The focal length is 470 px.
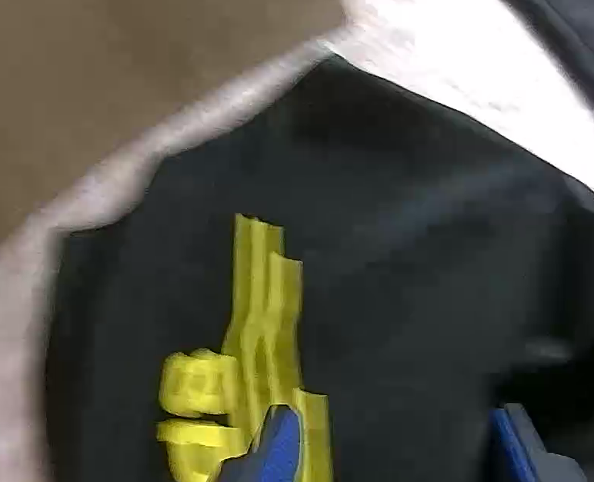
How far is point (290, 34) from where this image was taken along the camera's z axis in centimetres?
27.4

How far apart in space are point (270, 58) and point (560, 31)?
0.561 ft

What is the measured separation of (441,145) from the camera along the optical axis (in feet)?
0.571

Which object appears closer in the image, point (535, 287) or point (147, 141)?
point (535, 287)

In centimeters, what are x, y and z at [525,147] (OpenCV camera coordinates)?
(9.3, -4.1, 17.7)

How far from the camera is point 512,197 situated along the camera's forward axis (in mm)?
153

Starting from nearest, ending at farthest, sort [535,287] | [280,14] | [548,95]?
[535,287] → [548,95] → [280,14]

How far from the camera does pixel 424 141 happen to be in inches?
7.00

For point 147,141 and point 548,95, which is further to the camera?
point 147,141

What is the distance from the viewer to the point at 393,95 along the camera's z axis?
19.2 cm

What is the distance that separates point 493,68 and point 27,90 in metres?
0.264

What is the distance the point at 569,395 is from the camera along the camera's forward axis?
0.116 metres

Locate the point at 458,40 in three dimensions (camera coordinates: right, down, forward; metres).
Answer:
(0.084, -0.113, 0.233)

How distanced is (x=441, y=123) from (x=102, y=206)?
188 millimetres

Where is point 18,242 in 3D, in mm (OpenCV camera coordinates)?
(-186, -4, 274)

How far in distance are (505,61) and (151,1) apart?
19.7 centimetres

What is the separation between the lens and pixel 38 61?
0.780 feet

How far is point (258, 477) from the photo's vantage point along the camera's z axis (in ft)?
0.288

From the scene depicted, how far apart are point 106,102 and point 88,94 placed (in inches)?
0.52

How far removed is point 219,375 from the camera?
5.94 inches

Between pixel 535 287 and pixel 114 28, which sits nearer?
pixel 535 287

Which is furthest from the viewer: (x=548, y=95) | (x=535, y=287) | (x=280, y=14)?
(x=280, y=14)

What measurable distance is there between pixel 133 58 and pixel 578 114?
242 mm
